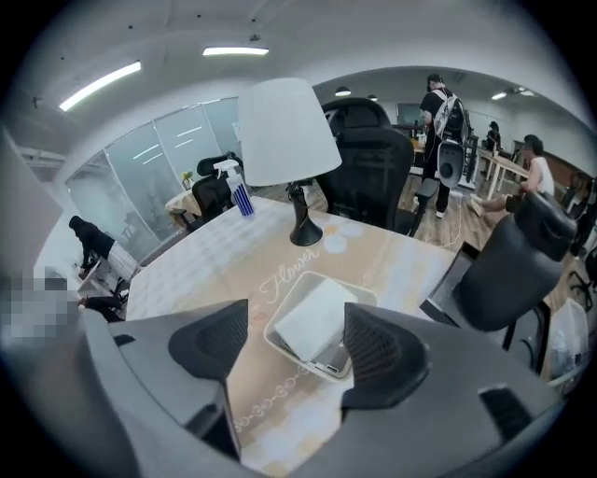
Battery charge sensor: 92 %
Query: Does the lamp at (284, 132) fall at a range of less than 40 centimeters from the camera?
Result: Yes.
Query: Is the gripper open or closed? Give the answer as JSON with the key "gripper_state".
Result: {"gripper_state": "open"}
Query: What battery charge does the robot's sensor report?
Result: 92 %
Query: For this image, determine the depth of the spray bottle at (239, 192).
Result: 52.6 centimeters.
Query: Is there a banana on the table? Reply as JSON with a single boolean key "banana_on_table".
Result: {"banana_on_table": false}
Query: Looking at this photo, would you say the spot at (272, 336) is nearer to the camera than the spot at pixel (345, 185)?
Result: Yes.
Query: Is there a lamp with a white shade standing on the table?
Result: Yes, a lamp with a white shade is standing on the table.
